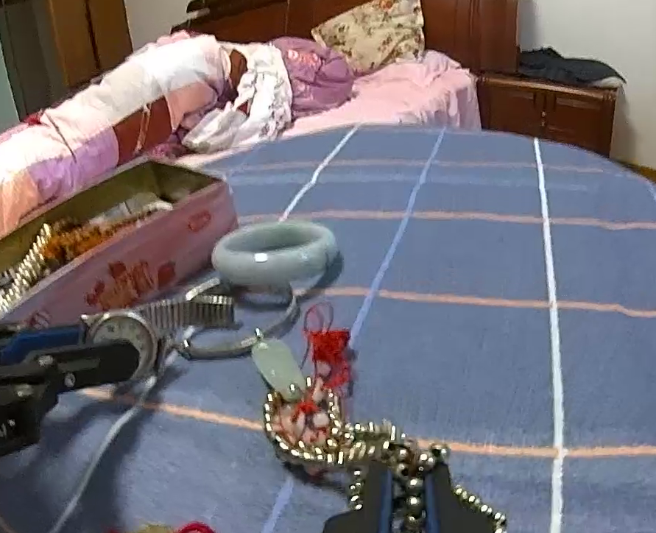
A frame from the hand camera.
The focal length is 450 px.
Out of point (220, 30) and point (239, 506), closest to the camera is point (239, 506).
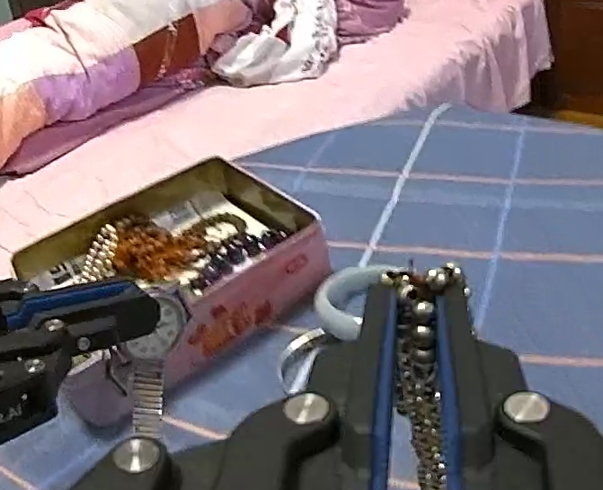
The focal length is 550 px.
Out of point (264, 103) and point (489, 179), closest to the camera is point (489, 179).
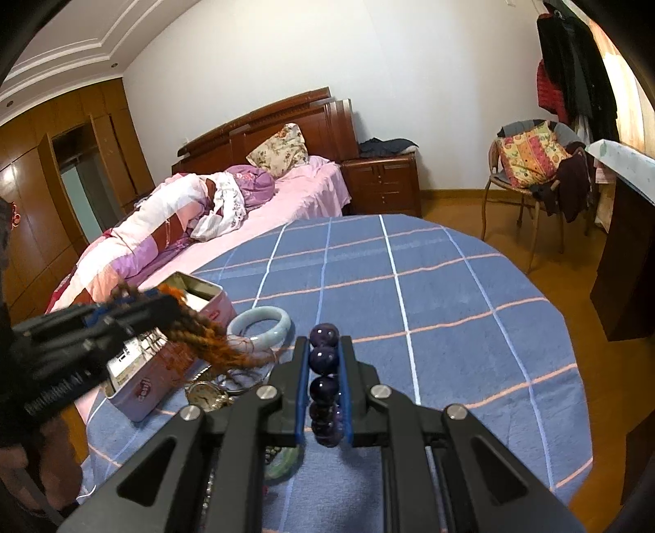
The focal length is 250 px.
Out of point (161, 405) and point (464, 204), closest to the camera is point (161, 405).
